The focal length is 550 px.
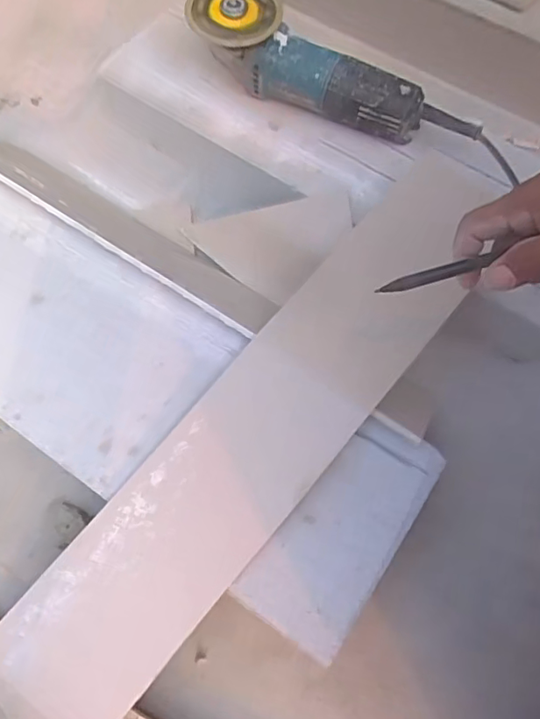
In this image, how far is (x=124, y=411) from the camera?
497 millimetres

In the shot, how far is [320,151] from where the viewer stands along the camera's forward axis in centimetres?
61.5

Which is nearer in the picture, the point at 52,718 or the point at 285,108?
the point at 52,718

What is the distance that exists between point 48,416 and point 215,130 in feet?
1.17

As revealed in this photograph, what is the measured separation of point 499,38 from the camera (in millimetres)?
672

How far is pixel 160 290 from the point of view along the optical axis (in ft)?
1.76

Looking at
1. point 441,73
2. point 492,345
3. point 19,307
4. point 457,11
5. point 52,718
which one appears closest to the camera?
point 52,718

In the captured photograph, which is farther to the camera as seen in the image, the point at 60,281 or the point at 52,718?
the point at 60,281

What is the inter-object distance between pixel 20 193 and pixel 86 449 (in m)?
0.28

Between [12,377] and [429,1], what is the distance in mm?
674

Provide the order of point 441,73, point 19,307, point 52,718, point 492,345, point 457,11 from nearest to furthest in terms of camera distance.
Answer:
point 52,718 < point 19,307 < point 492,345 < point 457,11 < point 441,73

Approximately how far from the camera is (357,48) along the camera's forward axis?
2.573 ft

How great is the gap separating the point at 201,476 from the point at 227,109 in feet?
1.37

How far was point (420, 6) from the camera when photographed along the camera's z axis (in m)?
0.73

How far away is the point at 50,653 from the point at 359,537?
0.842ft

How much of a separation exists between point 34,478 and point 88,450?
0.339 feet

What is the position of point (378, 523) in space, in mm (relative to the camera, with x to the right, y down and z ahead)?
(91, 138, 465)

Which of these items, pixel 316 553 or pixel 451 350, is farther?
pixel 451 350

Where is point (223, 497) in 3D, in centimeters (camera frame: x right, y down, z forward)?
(-4.0, 11.7, 46.6)

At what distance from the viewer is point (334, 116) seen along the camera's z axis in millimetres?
613

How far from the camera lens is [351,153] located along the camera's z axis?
2.014ft

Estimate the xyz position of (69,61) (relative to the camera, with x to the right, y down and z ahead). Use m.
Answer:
(-0.264, -0.393, 0.731)

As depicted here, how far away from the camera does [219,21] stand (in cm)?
57.2
